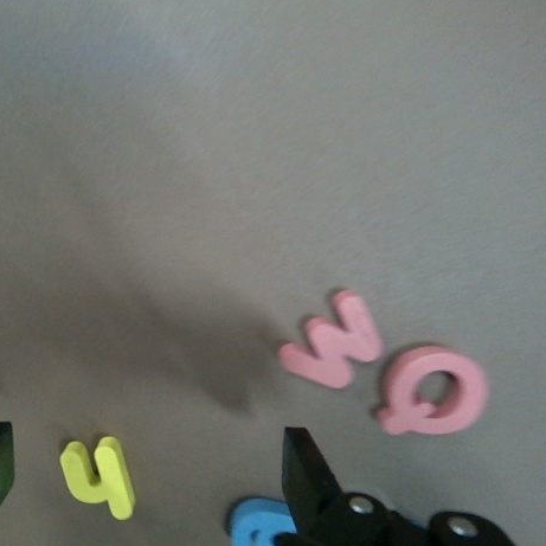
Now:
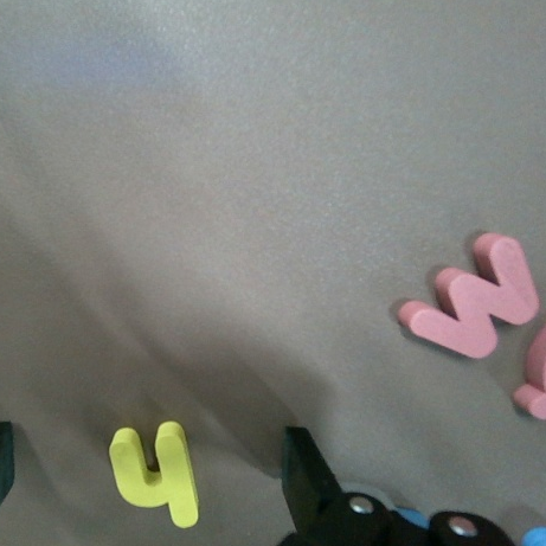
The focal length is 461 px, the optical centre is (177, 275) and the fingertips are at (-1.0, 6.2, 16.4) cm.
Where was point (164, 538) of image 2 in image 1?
[105, 527]
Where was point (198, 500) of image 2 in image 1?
[133, 499]
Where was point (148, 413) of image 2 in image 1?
[92, 429]
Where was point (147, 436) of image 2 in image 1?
[91, 446]
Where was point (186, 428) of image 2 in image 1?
[122, 442]
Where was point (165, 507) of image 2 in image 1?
[105, 503]
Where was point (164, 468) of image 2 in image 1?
[103, 473]
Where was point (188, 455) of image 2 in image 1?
[124, 463]
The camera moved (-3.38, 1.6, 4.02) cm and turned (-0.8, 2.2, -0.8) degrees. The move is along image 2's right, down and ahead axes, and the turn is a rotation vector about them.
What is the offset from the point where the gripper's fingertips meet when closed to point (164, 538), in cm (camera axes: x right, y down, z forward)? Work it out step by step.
Match in image 1: (105, 527)
Lens distortion: small
Without the rotation = (105, 527) rotated by (0.8, -2.2, 0.8) degrees = (84, 519)
Shift in x = 84 - 164 = -80 px
Pixels from centre = 84 - 177 = -93 px
Depth = (focal length * move right - pixels from centre * move ahead) / shift = (461 * (-3.38) - (-93) * 4.02) / (-80) = (-1558.18 - (-373.86)) / (-80) = -1184.32 / (-80) = 14.8 cm
Right of the camera = (x - centre x) * depth / focal length = (164 - 177) * 14.8 / 461 = -0.4 cm
Down from the camera = (y - centre y) * depth / focal length = (538 - 275) * 14.8 / 461 = 8.4 cm
From the fingertips = (right, down, depth) - fingertips = (-0.4, 8.4, 14.8) - (-1.0, 6.2, 16.4) = (0.6, 2.2, -1.6) cm
Between the fingers? no
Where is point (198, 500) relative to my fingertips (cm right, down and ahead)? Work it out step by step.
Match in image 1: (133, 499)
Lens distortion: small
Without the rotation = (133, 499) rotated by (0.8, -2.2, 0.8) degrees = (112, 491)
Shift in x = 112 - 198 = -86 px
Pixels from centre = 112 - 177 = -65 px
Depth = (focal length * move right - pixels from centre * move ahead) / shift = (461 * (-3.38) - (-65) * 4.02) / (-86) = (-1558.18 - (-261.3)) / (-86) = -1296.88 / (-86) = 15.1 cm
Right of the camera = (x - centre x) * depth / focal length = (198 - 177) * 15.1 / 461 = 0.7 cm
Down from the camera = (y - centre y) * depth / focal length = (500 - 275) * 15.1 / 461 = 7.4 cm
From the fingertips = (right, down, depth) - fingertips = (0.7, 7.4, 15.1) - (-1.0, 6.2, 16.4) = (1.7, 1.2, -1.3) cm
Between the fingers? maybe
